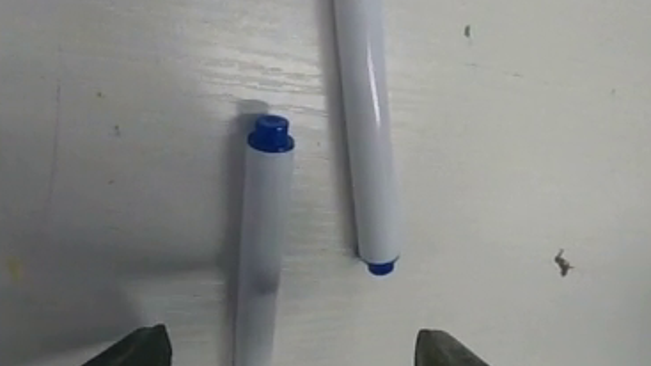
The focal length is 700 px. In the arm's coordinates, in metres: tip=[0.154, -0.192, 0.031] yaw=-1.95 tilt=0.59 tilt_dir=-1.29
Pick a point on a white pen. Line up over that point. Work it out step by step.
White pen: at (359, 16)
Going straight down, the gripper lands at: (258, 300)
Gap right in the image ≈ 0.023 m
Gap up in the image ≈ 0.062 m
Image right, in the arm's axes = (cos(yaw), sin(yaw)) = (cos(-1.95), sin(-1.95)) = (-0.370, -0.929)
Image up, in the arm's axes = (-sin(yaw), cos(yaw)) = (0.929, -0.370)
Move = gap right · image right + gap up · image up = 0.023 · (-0.370, -0.929) + 0.062 · (0.929, -0.370) = (0.049, -0.044) m
Target = tip + move = (0.154, -0.192) + (0.049, -0.044) = (0.203, -0.236) m
Distance to move = √(0.049² + (-0.044)²) = 0.066 m
Lined up before moving (within 0.02 m)? 0.066 ≥ 0.02, so no
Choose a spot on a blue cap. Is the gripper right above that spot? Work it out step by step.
Blue cap: at (268, 135)
Going straight down, the gripper lands at: (258, 300)
Gap right in the image ≈ 0.002 m
Gap up in the image ≈ 0.041 m
Image right, in the arm's axes = (cos(yaw), sin(yaw)) = (cos(-1.95), sin(-1.95)) = (-0.370, -0.929)
Image up, in the arm's axes = (-sin(yaw), cos(yaw)) = (0.929, -0.370)
Move = gap right · image right + gap up · image up = 0.002 · (-0.370, -0.929) + 0.041 · (0.929, -0.370) = (0.037, -0.017) m
Target = tip + move = (0.154, -0.192) + (0.037, -0.017) = (0.191, -0.209) m
Distance to move = √(0.037² + (-0.017)²) = 0.041 m
Lined up (within 0.02 m)? 0.041 ≥ 0.02, so no
